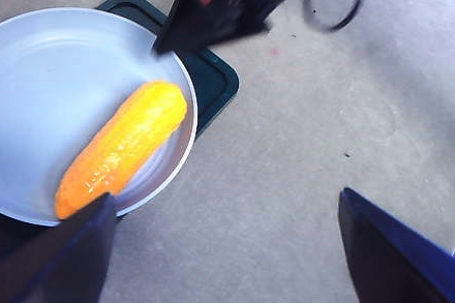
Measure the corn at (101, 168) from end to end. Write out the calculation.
True size ≈ 13.5 cm
Edges: (58, 217), (177, 86)
Size in pixels = √((177 - 58)² + (217 - 86)²) = 177 px
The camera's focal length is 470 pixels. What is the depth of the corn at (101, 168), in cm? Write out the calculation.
Depth = focal length × true size / size in pixels = 470 × 13.5 / 177 = 35.8 cm
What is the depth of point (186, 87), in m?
0.418
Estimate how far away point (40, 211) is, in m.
0.346
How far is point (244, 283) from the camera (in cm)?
37.4
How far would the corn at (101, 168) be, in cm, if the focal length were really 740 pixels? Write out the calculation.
Depth = focal length × true size / size in pixels = 740 × 13.5 / 177 = 56.4 cm
